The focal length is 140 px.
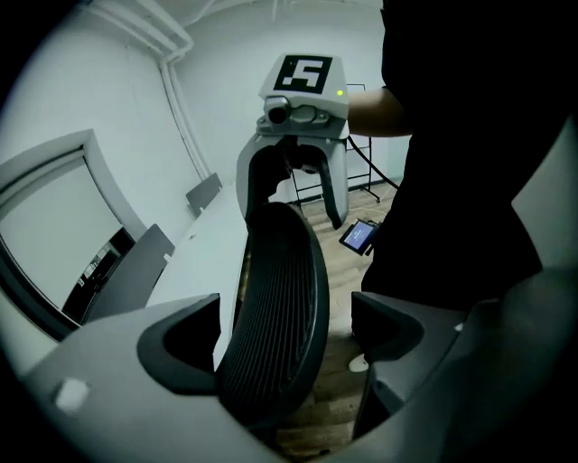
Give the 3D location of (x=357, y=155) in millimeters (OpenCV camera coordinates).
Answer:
(1102, -1192, 1905)

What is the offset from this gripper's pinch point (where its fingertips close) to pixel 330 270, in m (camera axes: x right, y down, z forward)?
(0.443, 0.396, 1.277)

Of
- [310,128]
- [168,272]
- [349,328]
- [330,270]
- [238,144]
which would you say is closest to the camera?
[310,128]

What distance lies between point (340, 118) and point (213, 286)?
2.290 feet

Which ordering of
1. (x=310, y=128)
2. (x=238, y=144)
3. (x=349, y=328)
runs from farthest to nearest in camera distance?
1. (x=238, y=144)
2. (x=349, y=328)
3. (x=310, y=128)

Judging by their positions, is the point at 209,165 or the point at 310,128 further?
the point at 209,165

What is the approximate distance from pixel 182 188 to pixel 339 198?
1.607 m

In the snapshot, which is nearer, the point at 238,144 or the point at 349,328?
the point at 349,328

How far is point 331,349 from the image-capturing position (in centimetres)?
96.7

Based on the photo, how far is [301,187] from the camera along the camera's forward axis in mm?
2125

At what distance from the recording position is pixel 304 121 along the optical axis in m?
0.116

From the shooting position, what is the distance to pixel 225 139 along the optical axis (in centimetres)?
159.8

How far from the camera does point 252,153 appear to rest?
0.147 m

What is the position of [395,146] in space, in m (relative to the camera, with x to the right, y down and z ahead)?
(1.971, -1.540, 1.911)

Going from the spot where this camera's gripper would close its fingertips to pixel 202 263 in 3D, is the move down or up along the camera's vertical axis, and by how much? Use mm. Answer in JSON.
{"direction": "down", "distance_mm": 143}

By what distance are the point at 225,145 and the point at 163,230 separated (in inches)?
56.63

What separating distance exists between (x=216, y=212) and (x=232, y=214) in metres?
0.238

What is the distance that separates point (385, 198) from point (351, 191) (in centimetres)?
61.4

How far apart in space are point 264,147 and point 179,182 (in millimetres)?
1519

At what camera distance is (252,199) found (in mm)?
141

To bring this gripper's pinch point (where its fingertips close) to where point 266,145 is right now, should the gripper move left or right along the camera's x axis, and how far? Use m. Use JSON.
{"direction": "left", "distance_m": 0.033}

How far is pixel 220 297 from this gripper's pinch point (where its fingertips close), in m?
0.533

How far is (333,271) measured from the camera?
1370 mm

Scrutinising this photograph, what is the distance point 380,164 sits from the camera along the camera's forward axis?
6.893 ft

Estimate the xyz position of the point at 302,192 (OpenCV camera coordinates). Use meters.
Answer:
(0.231, -0.601, 2.170)

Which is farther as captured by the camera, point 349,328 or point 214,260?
point 349,328

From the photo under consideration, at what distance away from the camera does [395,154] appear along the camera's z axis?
199.6cm
